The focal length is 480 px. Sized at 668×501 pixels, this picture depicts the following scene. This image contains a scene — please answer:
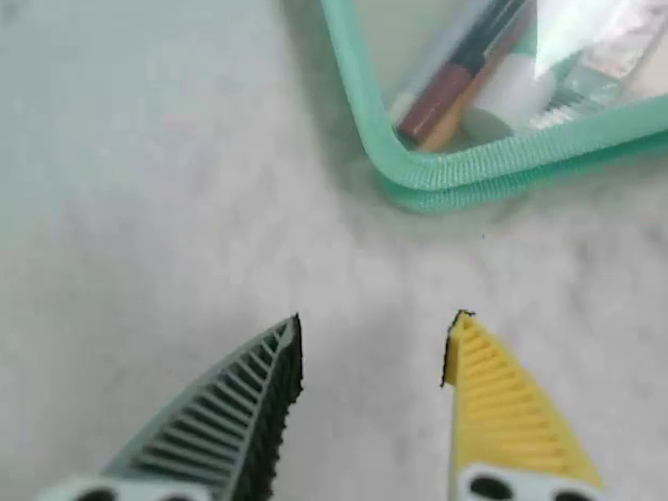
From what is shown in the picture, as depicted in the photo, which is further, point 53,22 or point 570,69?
point 53,22

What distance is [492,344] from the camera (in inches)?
4.70

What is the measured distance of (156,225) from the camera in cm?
20.6

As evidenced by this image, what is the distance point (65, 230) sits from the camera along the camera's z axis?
215 mm

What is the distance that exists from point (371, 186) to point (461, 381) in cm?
10.0

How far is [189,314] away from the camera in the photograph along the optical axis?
19.2 centimetres

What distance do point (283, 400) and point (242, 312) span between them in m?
0.082

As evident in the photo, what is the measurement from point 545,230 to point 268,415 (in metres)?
0.126

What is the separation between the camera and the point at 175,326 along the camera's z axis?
7.56 inches

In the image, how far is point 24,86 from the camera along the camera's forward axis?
24.0 centimetres

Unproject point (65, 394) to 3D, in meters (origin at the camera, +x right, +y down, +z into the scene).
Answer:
(-0.109, 0.058, 0.195)

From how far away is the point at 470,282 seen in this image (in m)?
0.176

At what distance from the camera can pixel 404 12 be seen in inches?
8.02

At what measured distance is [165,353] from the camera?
0.190 m

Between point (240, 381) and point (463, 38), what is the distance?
6.34 inches

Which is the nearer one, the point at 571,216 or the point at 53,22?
the point at 571,216

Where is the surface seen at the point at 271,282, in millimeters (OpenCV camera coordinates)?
(-25, 13, 189)

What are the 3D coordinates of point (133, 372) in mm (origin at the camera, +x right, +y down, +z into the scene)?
(-80, 48, 191)

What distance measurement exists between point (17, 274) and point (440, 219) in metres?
0.183
